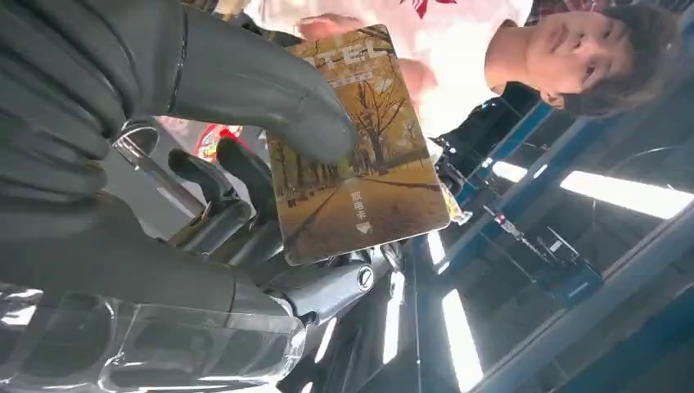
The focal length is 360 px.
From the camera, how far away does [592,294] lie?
1995 millimetres

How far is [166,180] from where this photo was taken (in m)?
1.960

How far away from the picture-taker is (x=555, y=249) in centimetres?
203.0

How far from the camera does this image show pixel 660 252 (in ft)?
6.254

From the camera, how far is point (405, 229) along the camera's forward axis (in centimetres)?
11.6

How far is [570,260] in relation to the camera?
78.47 inches

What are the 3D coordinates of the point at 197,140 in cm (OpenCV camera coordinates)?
(-17.9, -7.0, 42.2)

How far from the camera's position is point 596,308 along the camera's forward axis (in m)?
2.003

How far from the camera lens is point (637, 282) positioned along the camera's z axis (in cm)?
194.0

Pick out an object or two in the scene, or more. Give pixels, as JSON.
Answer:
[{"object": "card", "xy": [356, 152]}]
